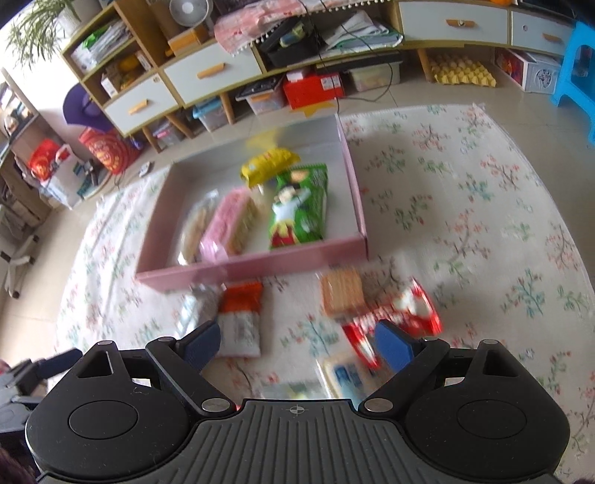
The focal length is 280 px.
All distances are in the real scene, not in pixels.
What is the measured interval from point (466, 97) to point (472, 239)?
0.939 m

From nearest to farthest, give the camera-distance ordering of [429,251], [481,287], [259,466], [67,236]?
[259,466], [481,287], [429,251], [67,236]

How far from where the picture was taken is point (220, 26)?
0.737 metres

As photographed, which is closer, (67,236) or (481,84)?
(481,84)

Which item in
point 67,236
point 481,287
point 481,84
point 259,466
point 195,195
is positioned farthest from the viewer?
point 67,236

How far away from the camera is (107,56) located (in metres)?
0.699

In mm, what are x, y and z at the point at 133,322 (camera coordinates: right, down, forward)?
(-210, 83, 303)

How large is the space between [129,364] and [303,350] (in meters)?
0.175

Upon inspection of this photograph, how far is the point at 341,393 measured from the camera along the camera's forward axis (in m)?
0.184

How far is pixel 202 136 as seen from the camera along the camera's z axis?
3.785 feet

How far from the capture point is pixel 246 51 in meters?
0.798

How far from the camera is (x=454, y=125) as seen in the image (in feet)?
1.017

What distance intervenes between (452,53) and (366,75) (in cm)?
48.8

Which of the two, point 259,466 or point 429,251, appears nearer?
point 259,466

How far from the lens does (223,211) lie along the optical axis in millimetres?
302

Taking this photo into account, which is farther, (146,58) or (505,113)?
(146,58)

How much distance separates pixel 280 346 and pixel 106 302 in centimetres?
28.9

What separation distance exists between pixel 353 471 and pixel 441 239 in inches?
9.72

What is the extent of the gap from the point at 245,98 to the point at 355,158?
2.956ft

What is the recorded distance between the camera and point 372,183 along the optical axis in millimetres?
302

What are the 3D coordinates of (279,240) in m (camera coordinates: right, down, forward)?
(-0.017, -0.015, 0.246)

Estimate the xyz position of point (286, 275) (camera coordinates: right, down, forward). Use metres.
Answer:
(-0.012, 0.018, 0.272)

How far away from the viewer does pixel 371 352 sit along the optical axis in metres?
0.194
